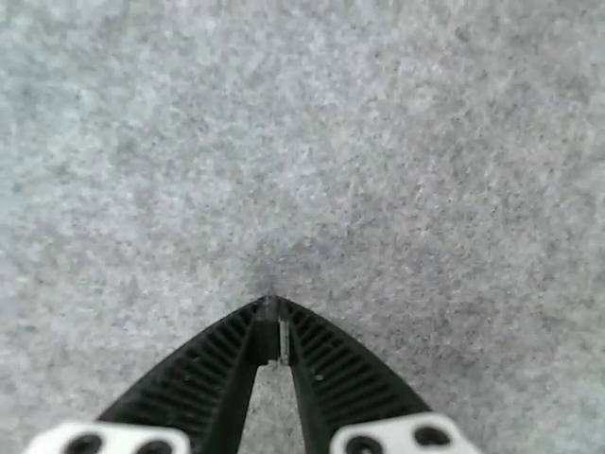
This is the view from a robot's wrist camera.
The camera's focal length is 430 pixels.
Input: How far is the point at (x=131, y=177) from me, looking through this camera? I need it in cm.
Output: approx. 11.0 cm
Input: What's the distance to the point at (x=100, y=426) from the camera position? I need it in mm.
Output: approx. 74 mm
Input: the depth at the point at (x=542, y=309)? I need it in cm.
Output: approx. 12.7 cm
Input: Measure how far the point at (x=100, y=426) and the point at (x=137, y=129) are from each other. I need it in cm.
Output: approx. 6.7 cm
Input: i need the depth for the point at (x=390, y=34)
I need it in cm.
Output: approx. 10.8 cm
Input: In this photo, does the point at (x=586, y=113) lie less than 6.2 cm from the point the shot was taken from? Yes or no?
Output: no
